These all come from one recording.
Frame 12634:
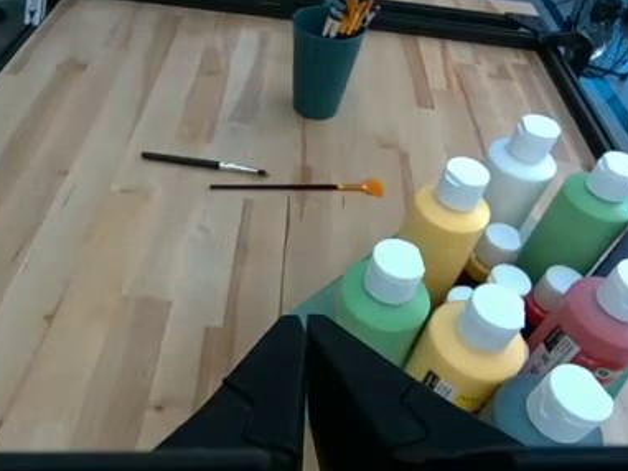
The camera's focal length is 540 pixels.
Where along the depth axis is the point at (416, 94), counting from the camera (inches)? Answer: About 28.0 inches from the camera.
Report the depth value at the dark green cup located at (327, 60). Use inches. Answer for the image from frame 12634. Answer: I'd say 22.6 inches.
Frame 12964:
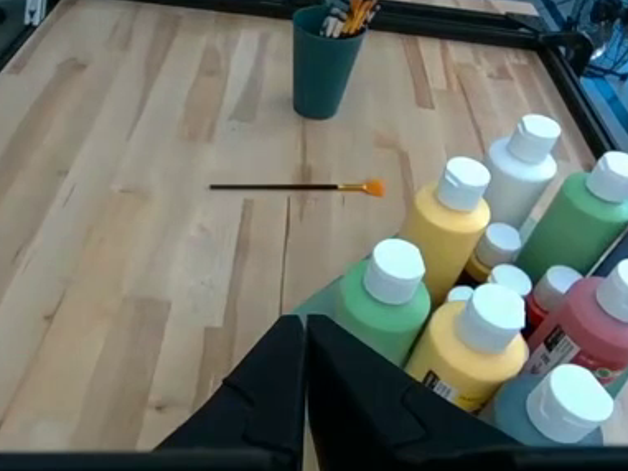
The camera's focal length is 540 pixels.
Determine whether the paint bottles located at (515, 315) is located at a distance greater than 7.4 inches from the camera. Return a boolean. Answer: true
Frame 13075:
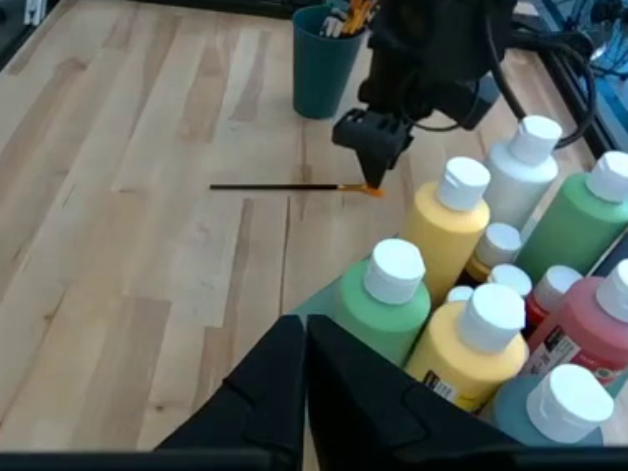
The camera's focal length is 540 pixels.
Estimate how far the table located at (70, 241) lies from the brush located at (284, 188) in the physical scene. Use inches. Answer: I get 8.4 inches.
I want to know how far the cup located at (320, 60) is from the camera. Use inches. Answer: 22.6 inches or so.
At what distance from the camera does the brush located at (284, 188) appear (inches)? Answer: Around 21.5 inches.
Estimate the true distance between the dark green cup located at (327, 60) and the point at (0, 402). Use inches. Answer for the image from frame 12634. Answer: Approximately 17.4 inches.
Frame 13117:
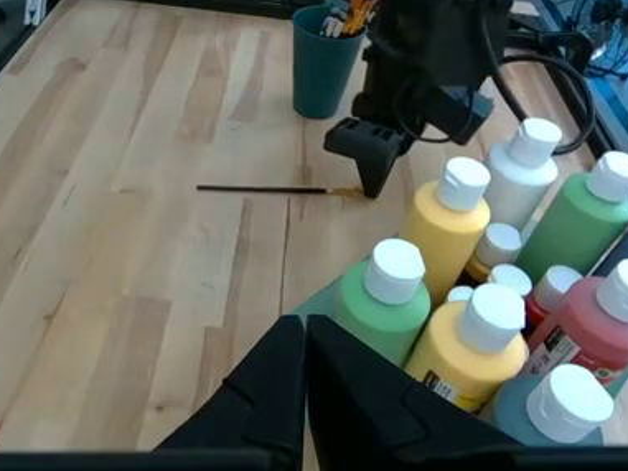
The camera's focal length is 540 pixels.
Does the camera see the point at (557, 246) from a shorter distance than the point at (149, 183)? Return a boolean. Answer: true
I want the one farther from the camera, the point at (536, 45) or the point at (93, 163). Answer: That would be the point at (536, 45).
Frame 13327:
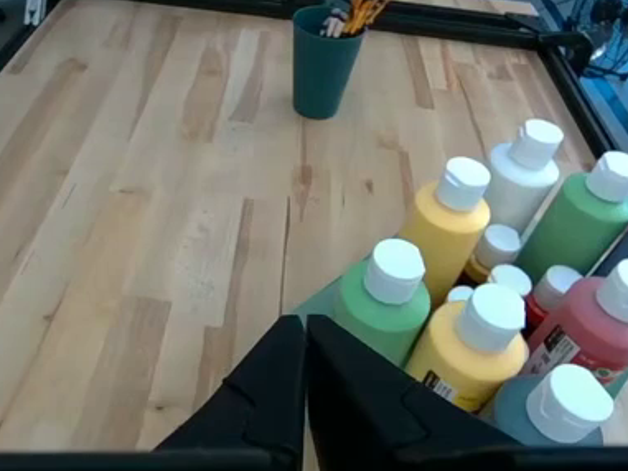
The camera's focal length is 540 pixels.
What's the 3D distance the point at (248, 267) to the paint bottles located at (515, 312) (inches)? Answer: I get 10.1 inches.
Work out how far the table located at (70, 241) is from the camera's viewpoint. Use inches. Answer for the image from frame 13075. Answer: About 17.9 inches from the camera.
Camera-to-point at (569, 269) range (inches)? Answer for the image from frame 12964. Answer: 14.8 inches, roughly.
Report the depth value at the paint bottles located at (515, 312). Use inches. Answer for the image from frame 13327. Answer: Somewhere near 10.2 inches.
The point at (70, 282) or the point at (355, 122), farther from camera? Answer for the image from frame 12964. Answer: The point at (355, 122).
